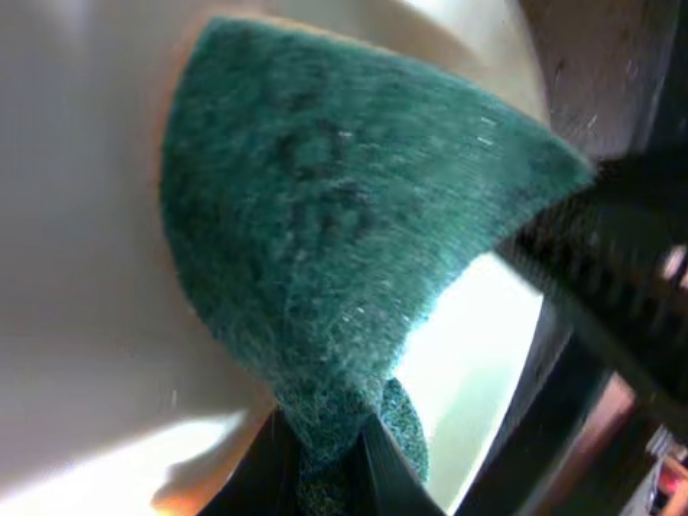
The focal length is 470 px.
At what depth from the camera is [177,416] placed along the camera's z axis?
0.320 ft

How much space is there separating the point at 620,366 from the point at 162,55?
0.11 m

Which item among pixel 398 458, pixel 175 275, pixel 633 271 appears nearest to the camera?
pixel 398 458

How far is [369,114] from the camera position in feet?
0.29

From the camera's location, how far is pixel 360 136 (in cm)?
8.9

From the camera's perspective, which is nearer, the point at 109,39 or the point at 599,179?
the point at 109,39

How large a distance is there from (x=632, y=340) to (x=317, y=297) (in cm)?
7.0

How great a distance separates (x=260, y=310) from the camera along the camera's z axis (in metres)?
0.09

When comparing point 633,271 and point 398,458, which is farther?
point 633,271

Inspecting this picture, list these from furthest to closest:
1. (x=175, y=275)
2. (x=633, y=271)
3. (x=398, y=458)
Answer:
(x=633, y=271), (x=175, y=275), (x=398, y=458)

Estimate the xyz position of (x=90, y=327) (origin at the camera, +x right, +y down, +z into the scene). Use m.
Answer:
(-0.045, 0.012, 0.080)

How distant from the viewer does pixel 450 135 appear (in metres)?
0.09

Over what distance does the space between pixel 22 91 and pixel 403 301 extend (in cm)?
7.0

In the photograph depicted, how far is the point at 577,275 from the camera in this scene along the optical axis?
114mm

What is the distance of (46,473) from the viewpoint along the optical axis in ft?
0.27

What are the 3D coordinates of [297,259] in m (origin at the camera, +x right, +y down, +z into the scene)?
(-0.009, 0.000, 0.087)

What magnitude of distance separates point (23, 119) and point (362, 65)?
58 mm

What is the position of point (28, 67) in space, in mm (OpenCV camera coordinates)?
(-44, -27, 63)

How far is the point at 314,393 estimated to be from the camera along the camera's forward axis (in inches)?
3.11

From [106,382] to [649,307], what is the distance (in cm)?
11.9

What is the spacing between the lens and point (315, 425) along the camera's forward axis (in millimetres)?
76

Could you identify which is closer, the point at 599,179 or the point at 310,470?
the point at 310,470

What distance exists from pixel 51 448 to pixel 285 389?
0.144 feet
